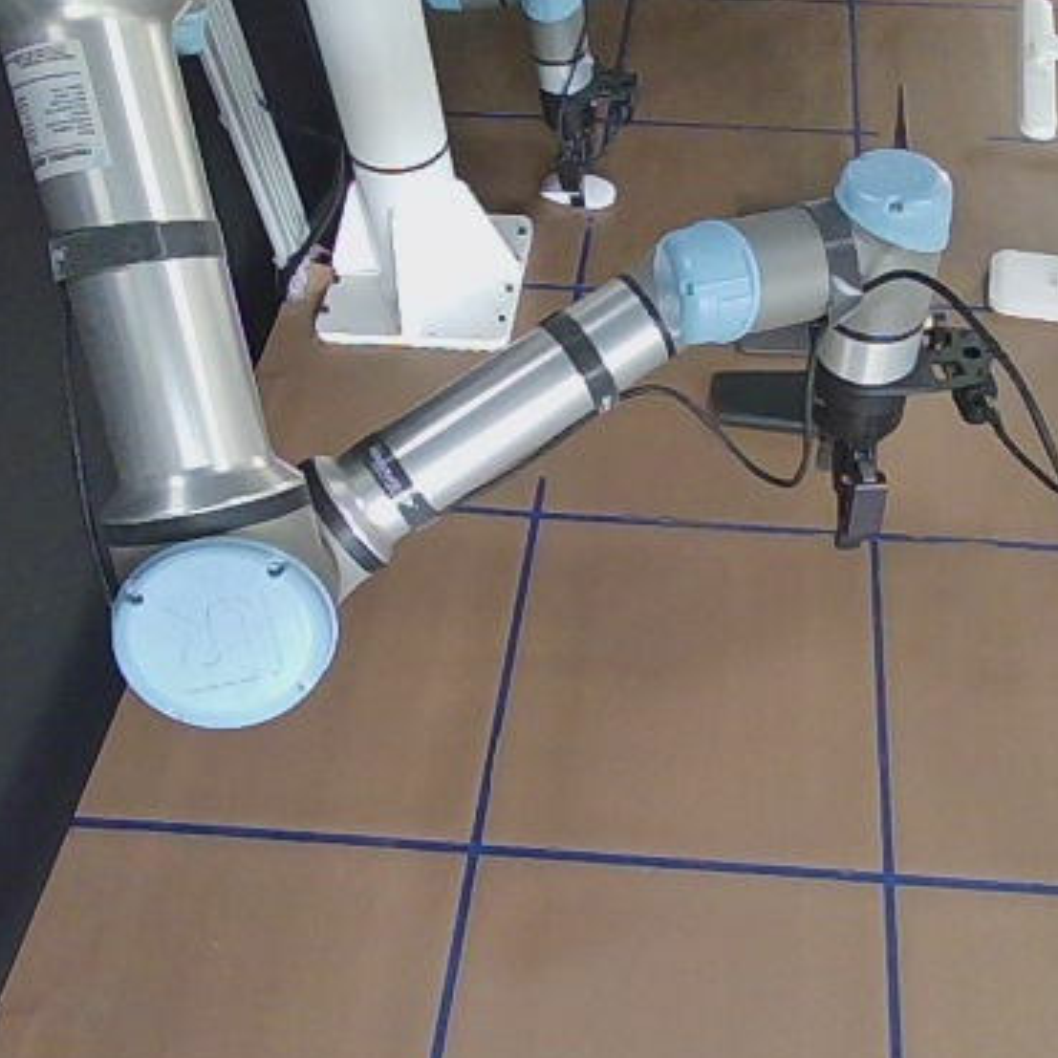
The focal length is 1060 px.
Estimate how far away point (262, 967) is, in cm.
96.2
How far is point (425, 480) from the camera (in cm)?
76.5
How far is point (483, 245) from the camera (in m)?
1.403
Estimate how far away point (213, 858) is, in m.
1.016
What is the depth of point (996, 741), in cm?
108.9
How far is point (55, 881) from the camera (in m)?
1.005
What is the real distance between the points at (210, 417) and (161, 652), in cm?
13.3
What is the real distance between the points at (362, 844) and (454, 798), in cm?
9.6
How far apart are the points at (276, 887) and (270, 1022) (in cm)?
12.1
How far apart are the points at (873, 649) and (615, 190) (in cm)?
84.4
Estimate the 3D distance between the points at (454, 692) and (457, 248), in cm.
60.2
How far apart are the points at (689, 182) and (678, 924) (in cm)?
111.9
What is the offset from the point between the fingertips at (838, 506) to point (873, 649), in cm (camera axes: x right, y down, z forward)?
7.2, 14.6, 22.1
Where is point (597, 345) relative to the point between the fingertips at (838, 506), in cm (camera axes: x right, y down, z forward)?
-20.0, -11.0, -15.6
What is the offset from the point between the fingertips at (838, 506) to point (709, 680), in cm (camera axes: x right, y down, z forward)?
-10.7, 17.7, 19.5
